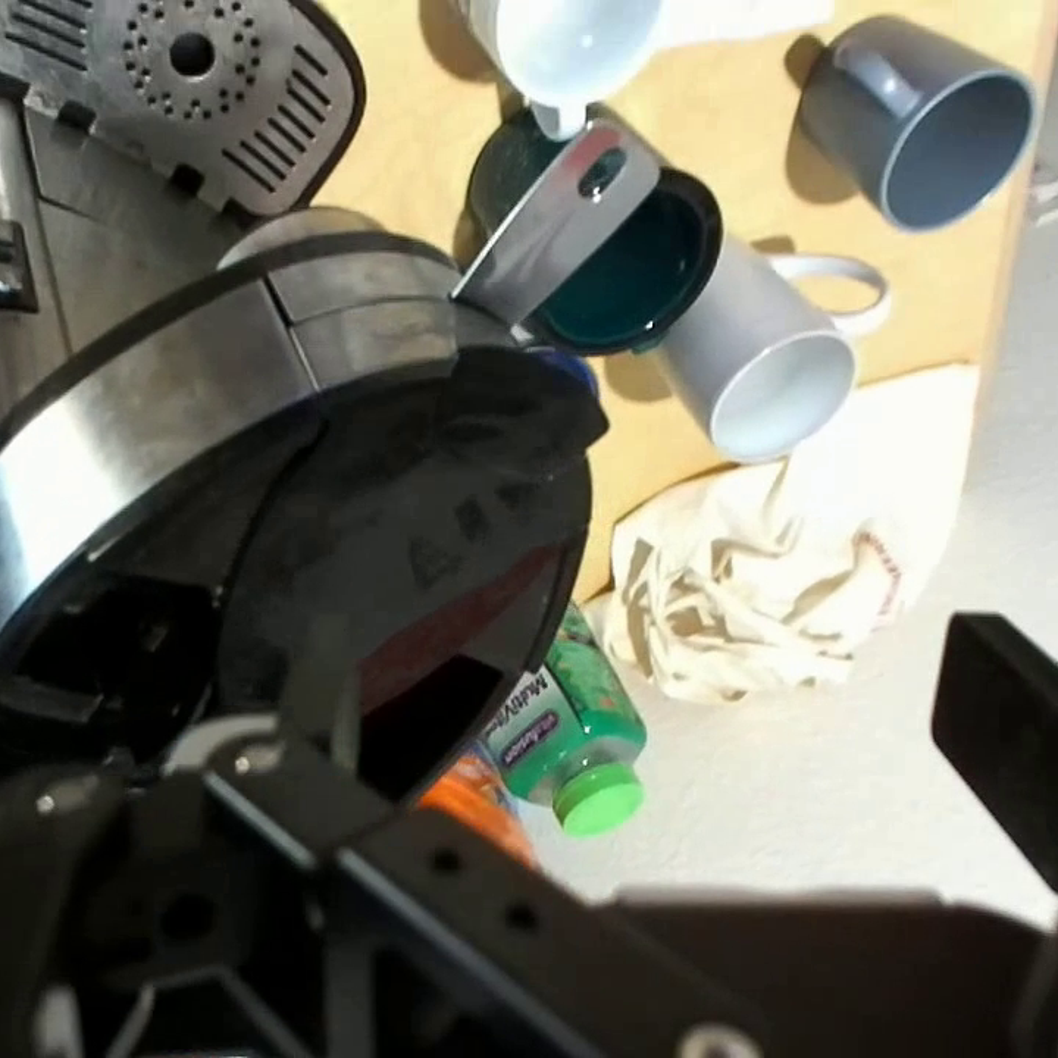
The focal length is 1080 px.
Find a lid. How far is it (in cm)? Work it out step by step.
Pixel: (601, 795)
Edges: (559, 819), (638, 780)
Apparent size = √((638 - 559)² + (819 - 780)²) = 88 px
Real size ≈ 5.7 cm
Distance = focal length × real size / apparent size = 1080 × 5.7 / 88 = 70.0 cm
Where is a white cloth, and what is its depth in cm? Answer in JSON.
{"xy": [778, 556], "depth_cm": 83.2}
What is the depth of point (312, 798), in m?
0.11
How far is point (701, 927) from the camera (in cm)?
9.3
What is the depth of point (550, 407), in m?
0.25
